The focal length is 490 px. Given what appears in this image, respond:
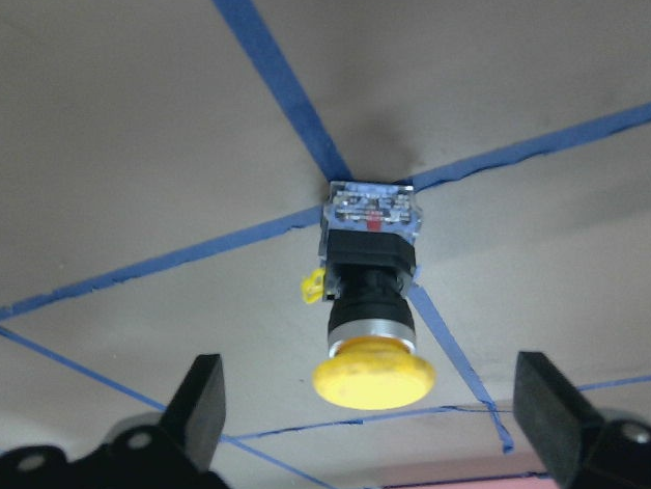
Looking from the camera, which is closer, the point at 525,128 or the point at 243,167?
the point at 525,128

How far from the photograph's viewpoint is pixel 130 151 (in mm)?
181

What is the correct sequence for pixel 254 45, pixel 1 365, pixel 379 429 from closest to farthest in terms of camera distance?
pixel 254 45 < pixel 1 365 < pixel 379 429

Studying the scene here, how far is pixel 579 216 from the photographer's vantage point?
7.86 inches

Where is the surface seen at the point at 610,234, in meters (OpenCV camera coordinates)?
(0.123, -0.004, 0.208)

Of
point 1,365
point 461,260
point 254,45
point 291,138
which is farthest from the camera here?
point 1,365

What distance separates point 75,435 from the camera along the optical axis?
45.8 cm

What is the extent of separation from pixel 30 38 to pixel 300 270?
0.141 metres

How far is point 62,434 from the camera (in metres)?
0.456

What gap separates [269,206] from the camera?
202mm

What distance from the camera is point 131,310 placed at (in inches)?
10.81

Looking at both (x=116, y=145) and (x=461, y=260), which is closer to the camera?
(x=116, y=145)

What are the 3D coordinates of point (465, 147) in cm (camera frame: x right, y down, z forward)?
(5.0, -3.5, 17.3)

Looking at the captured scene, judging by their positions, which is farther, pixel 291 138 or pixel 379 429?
pixel 379 429

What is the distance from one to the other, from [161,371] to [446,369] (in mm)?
195

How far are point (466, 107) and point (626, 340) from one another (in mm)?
206

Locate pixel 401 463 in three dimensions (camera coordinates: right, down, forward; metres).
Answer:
(0.079, 0.228, 0.505)

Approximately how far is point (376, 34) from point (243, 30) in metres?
0.039

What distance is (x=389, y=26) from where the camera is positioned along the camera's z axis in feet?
0.455

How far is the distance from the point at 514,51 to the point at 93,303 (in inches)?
9.49

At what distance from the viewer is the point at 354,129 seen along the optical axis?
169 millimetres

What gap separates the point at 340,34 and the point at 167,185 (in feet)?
0.307

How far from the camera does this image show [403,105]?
0.160 meters
